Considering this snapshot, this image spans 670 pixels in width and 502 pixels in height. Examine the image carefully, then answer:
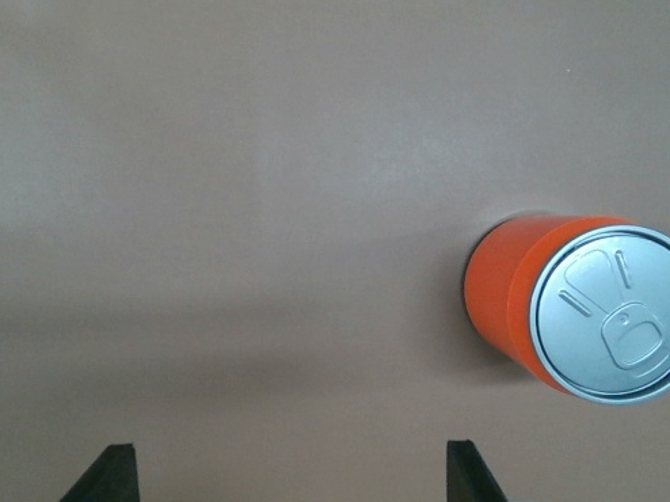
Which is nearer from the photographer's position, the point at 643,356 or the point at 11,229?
the point at 643,356

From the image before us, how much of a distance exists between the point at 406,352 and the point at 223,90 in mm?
406

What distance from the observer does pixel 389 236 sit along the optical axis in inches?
26.37

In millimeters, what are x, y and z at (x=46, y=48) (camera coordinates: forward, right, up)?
(650, -361, 254)

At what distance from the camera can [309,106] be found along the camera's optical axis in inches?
25.87

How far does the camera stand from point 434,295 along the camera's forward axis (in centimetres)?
67.6

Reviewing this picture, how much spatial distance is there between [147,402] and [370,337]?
30.8 cm

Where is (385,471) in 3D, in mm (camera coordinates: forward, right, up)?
(694, 67, -294)

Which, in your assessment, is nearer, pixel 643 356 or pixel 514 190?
pixel 643 356

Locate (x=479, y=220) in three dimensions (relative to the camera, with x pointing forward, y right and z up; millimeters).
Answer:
(668, 183, 39)

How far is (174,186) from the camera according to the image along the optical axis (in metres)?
0.66

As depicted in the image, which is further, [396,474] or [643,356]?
[396,474]

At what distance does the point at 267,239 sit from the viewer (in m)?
0.67

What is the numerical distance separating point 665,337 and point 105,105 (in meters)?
0.67

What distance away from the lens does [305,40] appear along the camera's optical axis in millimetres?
651

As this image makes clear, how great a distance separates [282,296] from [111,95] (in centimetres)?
33.2

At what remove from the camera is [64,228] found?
2.189ft

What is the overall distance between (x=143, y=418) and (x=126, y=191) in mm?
298

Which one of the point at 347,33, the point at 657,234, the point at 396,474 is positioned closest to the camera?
the point at 657,234

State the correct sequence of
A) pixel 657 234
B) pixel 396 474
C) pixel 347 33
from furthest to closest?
pixel 396 474 > pixel 347 33 > pixel 657 234

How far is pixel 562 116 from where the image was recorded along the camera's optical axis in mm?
659

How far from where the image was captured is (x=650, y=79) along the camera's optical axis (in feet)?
2.15

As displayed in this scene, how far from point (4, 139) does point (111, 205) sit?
0.16m
